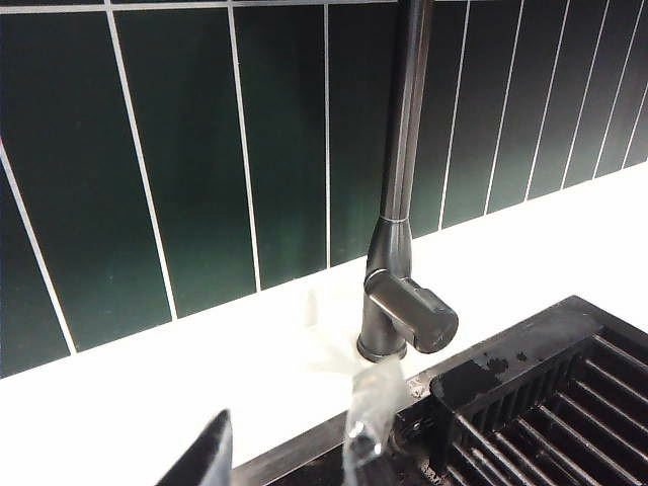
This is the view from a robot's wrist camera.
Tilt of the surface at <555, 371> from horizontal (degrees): 90 deg
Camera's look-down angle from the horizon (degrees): 31 deg
